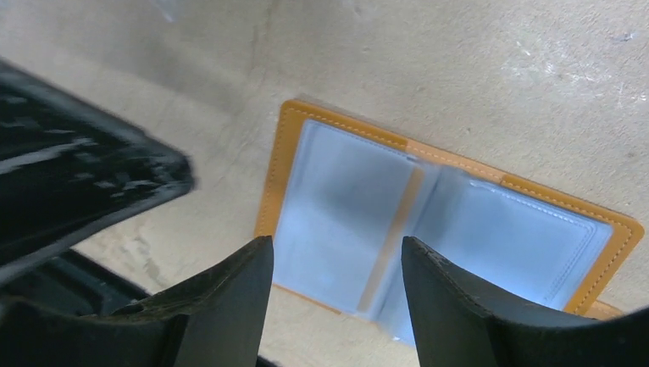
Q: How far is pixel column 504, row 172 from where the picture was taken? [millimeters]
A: 151 mm.
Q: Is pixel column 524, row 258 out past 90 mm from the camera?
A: Yes
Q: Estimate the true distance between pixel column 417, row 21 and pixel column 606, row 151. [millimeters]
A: Best guess: 90 mm.
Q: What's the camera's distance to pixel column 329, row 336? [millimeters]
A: About 214 mm.
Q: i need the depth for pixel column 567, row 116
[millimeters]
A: Somewhere near 138 mm.
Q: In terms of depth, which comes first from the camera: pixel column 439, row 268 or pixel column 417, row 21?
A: Pixel column 439, row 268 is in front.
